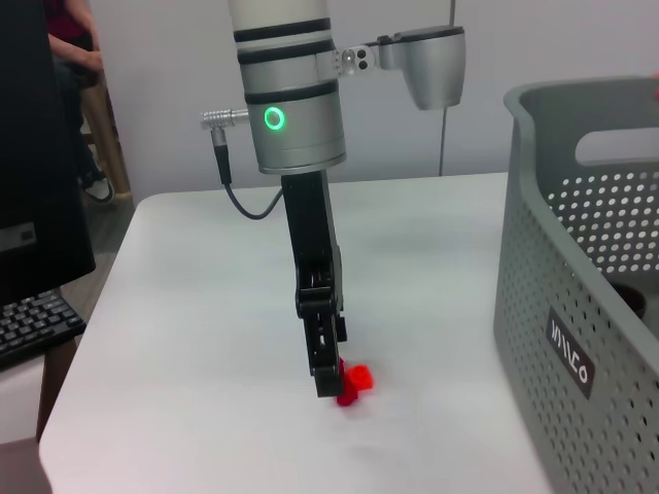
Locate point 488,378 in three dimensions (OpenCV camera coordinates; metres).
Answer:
(0.112, 0.093, 0.458)

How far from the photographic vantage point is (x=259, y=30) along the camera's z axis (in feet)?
1.010

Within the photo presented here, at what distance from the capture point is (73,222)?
771 millimetres

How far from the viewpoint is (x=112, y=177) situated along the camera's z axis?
2605 millimetres

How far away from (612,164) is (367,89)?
353 millimetres

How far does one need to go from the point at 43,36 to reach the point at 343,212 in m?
0.354

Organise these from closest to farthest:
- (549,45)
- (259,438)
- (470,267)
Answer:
(259,438), (470,267), (549,45)

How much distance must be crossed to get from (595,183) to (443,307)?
6.12 inches

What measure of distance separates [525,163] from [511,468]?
0.618 feet

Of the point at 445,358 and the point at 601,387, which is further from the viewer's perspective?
the point at 445,358

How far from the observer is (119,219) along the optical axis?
241.2cm

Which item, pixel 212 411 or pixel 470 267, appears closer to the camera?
pixel 212 411

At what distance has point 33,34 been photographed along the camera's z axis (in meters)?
0.627

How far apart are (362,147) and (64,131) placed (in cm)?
34.6

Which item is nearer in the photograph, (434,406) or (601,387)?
(601,387)

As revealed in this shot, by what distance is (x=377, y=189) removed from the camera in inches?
28.74

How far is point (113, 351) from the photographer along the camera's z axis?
506 millimetres

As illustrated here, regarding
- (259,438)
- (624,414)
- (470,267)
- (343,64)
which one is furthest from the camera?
(470,267)

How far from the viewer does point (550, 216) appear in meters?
0.336

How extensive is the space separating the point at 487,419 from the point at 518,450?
0.030 m

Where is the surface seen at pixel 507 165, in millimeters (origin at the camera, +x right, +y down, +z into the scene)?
(218, -110, 797)

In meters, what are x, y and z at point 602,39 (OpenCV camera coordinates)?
(0.308, -0.245, 0.727)

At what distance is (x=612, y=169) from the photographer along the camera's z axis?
461 millimetres
